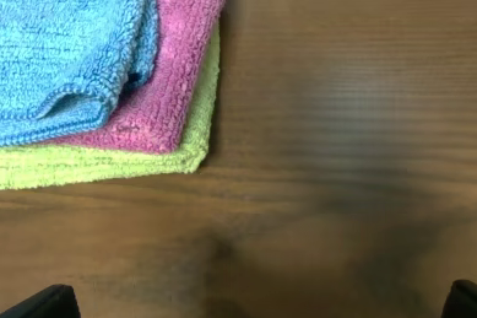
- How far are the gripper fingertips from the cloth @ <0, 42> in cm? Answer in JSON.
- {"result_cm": 16.2}
